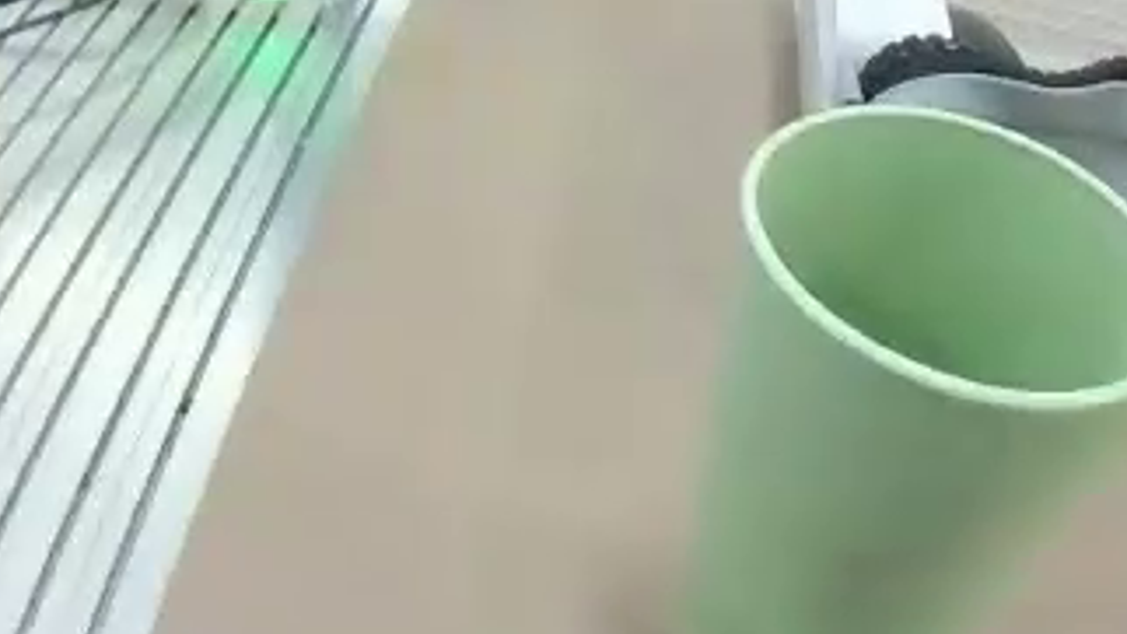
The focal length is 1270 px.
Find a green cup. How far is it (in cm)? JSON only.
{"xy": [960, 313], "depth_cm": 28.5}
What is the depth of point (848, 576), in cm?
24.7
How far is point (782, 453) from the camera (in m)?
0.237
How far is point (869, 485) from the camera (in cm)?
22.6
